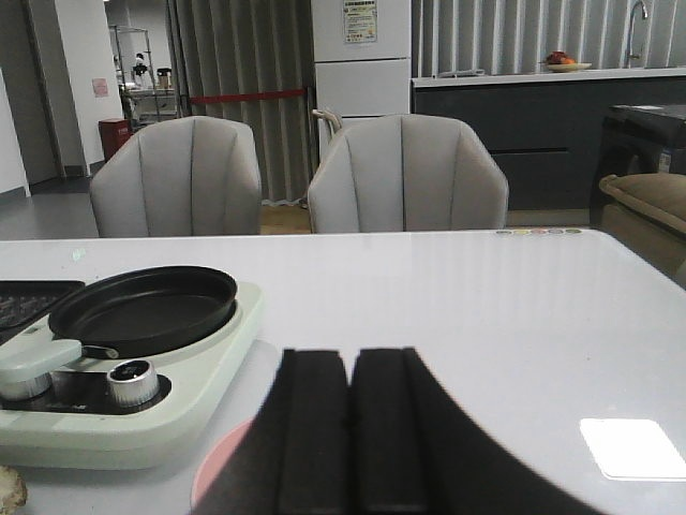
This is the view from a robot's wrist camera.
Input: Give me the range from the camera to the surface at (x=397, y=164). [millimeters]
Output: 1382 millimeters.
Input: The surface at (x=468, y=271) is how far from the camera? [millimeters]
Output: 748 millimeters.
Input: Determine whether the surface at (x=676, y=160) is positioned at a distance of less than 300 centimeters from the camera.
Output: Yes.
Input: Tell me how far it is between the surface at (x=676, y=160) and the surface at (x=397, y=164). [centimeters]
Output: 93.8 centimeters.
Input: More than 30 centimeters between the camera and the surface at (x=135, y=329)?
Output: Yes.
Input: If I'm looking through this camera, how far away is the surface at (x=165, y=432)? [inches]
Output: 14.1 inches.
